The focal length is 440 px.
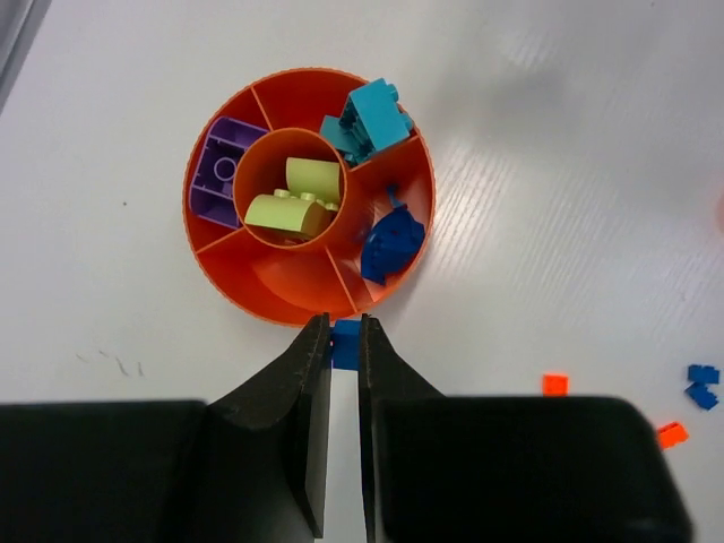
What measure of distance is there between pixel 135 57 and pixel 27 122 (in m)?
0.117

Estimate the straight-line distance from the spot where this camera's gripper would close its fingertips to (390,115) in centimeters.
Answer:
12.1

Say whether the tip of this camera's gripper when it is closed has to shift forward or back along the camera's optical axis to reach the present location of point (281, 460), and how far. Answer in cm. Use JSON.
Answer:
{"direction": "back", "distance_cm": 9.5}

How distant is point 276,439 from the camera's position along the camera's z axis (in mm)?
52

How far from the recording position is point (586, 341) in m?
0.314

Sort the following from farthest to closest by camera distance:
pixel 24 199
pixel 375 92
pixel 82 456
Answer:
1. pixel 24 199
2. pixel 375 92
3. pixel 82 456

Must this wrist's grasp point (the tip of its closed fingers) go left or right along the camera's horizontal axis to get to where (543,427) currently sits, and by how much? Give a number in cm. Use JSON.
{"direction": "right", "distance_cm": 2.0}

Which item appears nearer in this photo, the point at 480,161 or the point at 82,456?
the point at 82,456

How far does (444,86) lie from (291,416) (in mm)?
319

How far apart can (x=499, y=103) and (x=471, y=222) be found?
9.0 cm

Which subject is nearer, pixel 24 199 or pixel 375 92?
pixel 375 92

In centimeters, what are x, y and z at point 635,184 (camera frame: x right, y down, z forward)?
(19.0, -6.2, 31.1)

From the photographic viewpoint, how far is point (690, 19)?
1.008 ft

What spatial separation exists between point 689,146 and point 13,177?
0.548 m

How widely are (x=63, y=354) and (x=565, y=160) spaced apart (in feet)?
1.438

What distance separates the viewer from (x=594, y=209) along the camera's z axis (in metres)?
0.315

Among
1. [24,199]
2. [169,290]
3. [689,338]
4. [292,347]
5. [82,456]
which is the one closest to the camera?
[82,456]

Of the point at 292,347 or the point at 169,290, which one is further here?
the point at 169,290

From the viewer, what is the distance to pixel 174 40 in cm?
36.9

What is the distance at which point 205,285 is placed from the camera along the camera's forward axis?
0.361 metres

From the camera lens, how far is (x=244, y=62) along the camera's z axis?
14.13 inches

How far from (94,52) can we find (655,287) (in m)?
0.489

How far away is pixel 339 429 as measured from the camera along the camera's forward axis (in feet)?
0.137

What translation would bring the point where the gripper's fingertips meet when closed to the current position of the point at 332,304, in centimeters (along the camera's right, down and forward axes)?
(-1.8, 0.5, 17.2)

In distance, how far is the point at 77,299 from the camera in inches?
14.95

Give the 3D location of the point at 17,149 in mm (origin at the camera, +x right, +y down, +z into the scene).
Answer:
(-312, -109, 393)

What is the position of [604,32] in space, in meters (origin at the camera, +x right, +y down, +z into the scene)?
(0.172, -0.173, 0.316)
